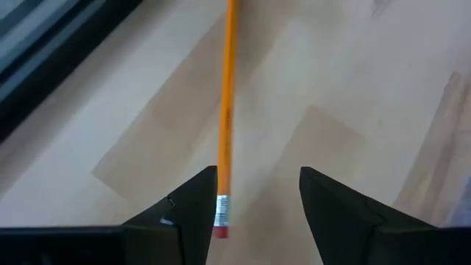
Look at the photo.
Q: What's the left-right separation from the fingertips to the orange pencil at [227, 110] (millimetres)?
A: My estimate is 17 mm left.
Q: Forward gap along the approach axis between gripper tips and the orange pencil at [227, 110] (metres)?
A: 0.048 m in the pointing direction.
